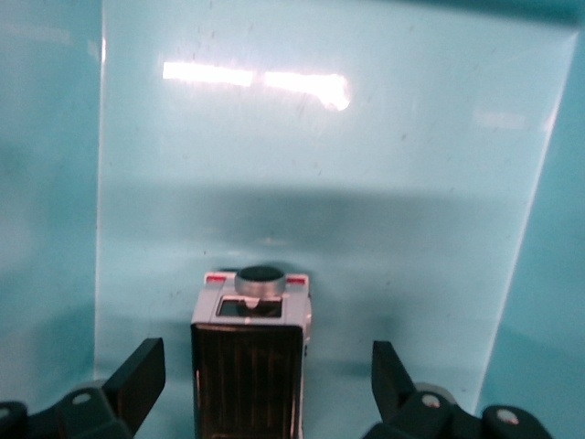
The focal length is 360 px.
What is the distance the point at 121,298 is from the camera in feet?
0.607

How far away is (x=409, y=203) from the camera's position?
17.8cm

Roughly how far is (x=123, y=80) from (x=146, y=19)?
0.029 meters

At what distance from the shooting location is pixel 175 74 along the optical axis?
163 mm

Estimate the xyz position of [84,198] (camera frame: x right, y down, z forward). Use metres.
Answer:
(-0.099, -0.010, 0.165)

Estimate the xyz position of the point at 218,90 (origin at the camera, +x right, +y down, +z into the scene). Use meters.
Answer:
(-0.035, -0.061, 0.165)

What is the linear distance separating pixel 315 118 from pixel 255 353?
10.8cm

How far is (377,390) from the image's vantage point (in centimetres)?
13.6

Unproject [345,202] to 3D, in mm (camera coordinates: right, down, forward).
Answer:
(26, -9, 177)

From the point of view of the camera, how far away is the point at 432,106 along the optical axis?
16.8 cm

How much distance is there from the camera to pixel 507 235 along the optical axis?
18.2 cm

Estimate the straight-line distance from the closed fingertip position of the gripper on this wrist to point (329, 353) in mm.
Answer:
44

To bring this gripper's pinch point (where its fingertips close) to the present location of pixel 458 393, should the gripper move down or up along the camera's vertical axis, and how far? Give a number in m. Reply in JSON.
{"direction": "down", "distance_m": 0.039}

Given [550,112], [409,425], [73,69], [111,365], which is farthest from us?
[111,365]

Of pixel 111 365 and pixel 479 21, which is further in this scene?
pixel 111 365

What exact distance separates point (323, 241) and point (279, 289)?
0.040 m

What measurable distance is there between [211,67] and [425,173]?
11.4 cm

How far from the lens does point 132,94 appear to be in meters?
0.165

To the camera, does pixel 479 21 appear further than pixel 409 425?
Yes

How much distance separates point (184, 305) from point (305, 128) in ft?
0.362

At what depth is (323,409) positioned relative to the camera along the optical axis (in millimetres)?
201

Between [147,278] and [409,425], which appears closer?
[409,425]

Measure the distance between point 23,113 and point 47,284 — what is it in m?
0.070

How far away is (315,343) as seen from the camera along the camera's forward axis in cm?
19.2

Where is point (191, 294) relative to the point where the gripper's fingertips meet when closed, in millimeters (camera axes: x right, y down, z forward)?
(-43, -21, 22)

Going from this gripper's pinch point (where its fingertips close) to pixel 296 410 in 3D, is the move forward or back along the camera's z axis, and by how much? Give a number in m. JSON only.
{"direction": "back", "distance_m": 0.019}

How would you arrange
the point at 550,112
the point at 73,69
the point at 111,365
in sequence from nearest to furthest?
the point at 73,69 < the point at 550,112 < the point at 111,365
